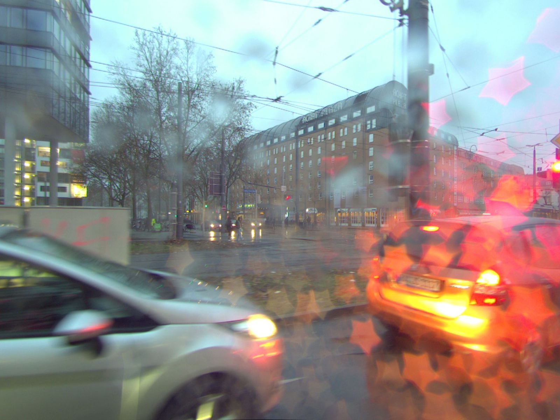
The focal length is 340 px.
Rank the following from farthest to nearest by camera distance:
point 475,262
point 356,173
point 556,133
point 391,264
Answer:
point 356,173
point 556,133
point 391,264
point 475,262

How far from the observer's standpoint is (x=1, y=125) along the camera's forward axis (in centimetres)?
3338

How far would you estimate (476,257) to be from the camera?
128 inches

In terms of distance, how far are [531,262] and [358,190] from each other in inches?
2627

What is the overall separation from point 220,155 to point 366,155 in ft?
140

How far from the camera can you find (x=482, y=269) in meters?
3.21

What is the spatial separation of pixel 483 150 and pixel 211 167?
27241 mm

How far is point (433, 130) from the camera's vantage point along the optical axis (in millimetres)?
7212

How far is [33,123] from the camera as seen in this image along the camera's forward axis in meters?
32.6

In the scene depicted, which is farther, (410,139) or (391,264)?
(410,139)

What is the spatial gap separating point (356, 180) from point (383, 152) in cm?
6945

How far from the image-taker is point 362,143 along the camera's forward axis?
7402cm

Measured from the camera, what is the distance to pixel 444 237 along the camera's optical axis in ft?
13.2

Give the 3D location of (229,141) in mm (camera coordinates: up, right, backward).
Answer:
(7331, -5648, -38443)

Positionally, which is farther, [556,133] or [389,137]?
[556,133]

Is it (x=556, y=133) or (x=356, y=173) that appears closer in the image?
(x=556, y=133)

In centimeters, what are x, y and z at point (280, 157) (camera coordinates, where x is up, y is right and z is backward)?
(324, -2, -2218)

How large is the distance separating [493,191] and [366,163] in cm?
6242

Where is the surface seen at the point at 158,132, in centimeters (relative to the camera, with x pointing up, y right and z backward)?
(705, -1149, -3222)

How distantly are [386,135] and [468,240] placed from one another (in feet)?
13.8

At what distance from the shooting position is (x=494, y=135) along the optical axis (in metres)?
12.4

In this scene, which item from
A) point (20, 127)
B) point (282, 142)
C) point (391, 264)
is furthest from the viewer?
point (20, 127)

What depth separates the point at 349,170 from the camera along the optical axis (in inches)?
3025
